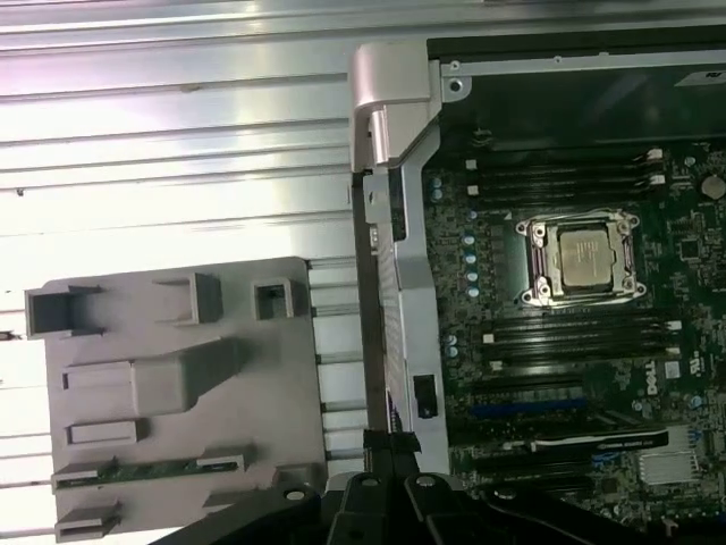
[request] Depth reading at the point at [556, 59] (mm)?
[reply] About 215 mm.
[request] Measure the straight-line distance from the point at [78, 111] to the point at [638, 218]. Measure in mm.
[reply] About 475 mm.
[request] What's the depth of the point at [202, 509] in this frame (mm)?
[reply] About 355 mm.
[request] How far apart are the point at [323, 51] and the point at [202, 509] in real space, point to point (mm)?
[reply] About 390 mm.
